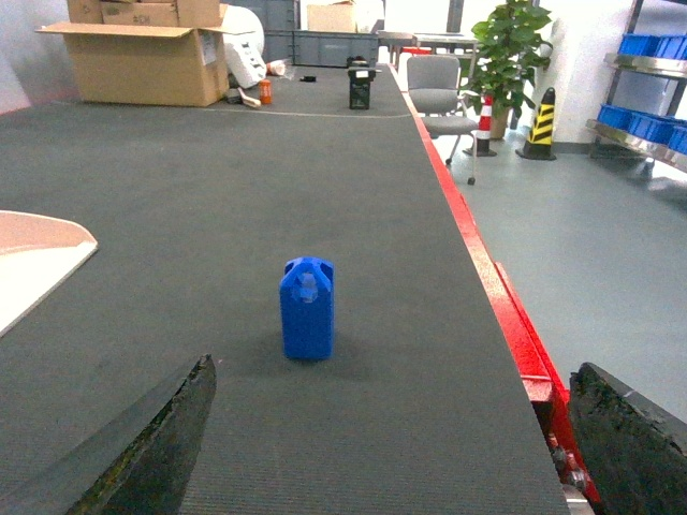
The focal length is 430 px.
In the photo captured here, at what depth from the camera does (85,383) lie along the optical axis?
0.378m

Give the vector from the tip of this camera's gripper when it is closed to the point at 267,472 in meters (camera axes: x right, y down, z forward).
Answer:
(-0.070, 0.127, 0.210)

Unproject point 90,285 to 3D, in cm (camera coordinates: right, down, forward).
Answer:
(-31.3, 2.3, 51.2)

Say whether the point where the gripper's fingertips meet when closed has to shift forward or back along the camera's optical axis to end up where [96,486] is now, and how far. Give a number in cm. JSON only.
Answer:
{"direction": "back", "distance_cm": 4.1}

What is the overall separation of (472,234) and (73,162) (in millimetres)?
855

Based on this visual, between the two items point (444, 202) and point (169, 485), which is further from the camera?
point (444, 202)

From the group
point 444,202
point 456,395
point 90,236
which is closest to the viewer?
point 456,395

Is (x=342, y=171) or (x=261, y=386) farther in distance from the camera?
(x=342, y=171)

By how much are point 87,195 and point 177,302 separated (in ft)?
1.396

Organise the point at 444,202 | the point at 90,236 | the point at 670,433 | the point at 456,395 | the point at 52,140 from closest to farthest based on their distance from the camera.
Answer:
the point at 670,433 < the point at 456,395 < the point at 90,236 < the point at 444,202 < the point at 52,140

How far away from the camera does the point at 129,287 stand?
515 mm

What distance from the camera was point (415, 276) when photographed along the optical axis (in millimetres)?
557

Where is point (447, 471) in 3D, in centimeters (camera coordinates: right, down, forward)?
(7.1, 15.1, 31.4)

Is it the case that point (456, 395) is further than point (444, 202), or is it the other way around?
point (444, 202)

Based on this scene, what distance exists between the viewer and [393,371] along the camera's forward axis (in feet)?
1.318

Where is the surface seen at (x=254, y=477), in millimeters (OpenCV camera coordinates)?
(-69, 152, 307)

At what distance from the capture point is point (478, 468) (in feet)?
1.039

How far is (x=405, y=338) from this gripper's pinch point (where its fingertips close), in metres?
0.351

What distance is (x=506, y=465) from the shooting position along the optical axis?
32.0cm

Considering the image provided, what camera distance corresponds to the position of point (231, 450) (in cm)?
32.6

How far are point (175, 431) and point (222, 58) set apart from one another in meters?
1.820

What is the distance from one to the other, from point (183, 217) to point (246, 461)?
19.11 inches

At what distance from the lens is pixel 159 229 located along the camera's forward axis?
65.8 centimetres

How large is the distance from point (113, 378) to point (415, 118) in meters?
1.300

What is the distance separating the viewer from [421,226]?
69.9 centimetres

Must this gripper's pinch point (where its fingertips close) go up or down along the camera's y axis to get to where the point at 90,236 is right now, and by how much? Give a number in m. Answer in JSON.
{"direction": "up", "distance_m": 0.065}

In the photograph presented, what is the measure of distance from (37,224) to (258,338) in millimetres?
372
